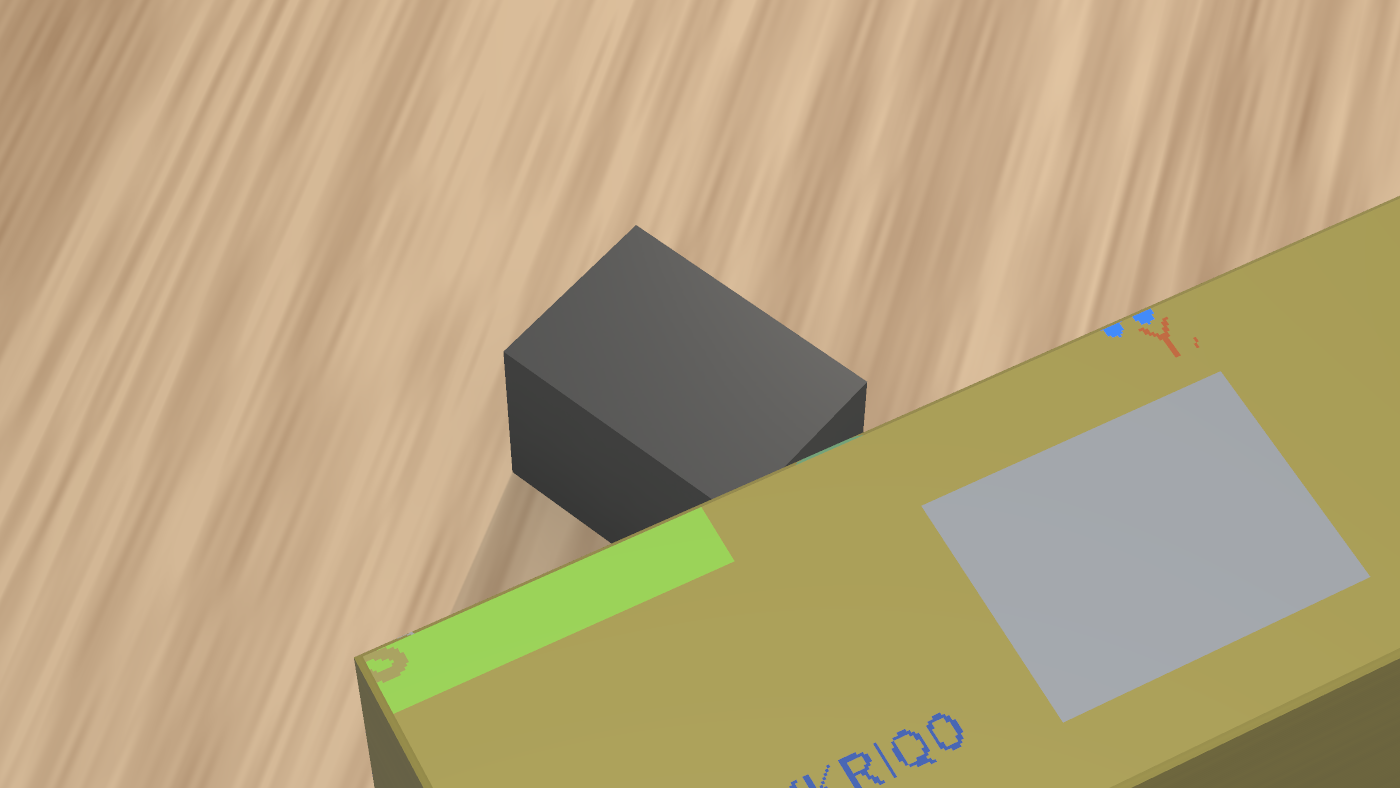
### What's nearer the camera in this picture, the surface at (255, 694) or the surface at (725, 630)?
The surface at (725, 630).

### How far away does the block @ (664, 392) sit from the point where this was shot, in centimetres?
68.1 centimeters.

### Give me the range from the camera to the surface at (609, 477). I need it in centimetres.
69.3 centimeters.

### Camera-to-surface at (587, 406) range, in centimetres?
67.9 centimeters.

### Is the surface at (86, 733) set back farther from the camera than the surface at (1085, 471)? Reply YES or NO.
YES.

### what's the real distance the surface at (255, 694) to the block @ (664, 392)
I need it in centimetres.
10.2 centimeters.

